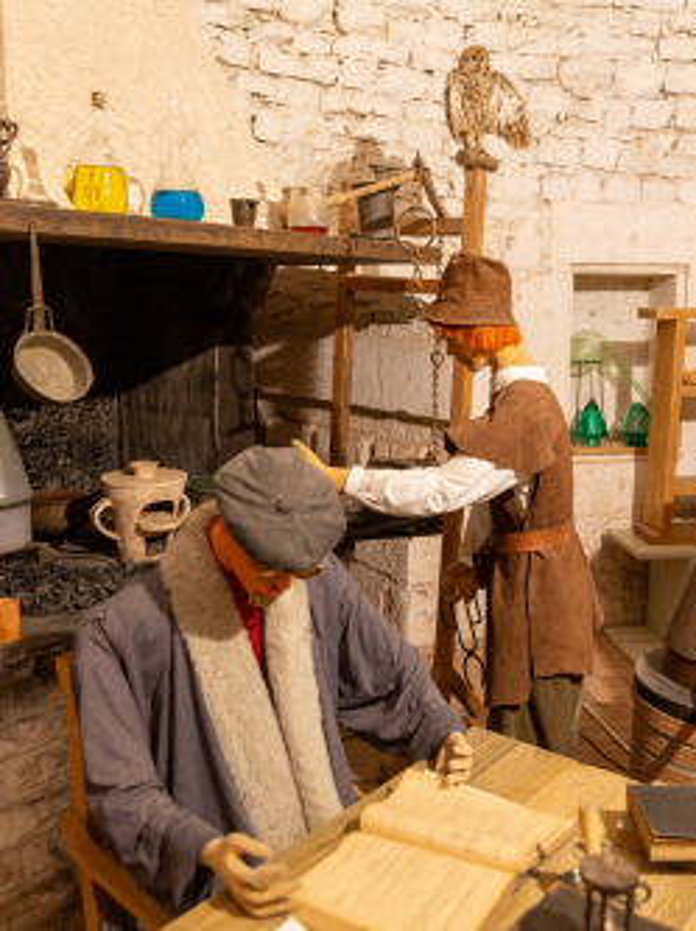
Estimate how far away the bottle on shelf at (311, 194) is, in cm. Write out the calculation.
Opposite edges: (308, 152), (308, 233)
Actual size: about 29.5 cm
Apparent size = 233 - 152 = 81 px
Focal length: about 970 px
Depth = focal length * actual size / apparent size = 970 * 29.5 / 81 = 353.3 cm
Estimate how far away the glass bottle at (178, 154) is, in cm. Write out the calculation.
Opposite edges: (176, 97), (176, 220)
Actual size: about 39.3 cm
Apparent size = 220 - 97 = 123 px
Depth = focal length * actual size / apparent size = 970 * 39.3 / 123 = 309.9 cm
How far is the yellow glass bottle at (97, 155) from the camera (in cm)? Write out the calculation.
Opposite edges: (93, 91), (99, 211)
Actual size: about 35.7 cm
Apparent size = sqrt((99 - 93)^2 + (211 - 91)^2) = 120 px
Depth = focal length * actual size / apparent size = 970 * 35.7 / 120 = 288.6 cm
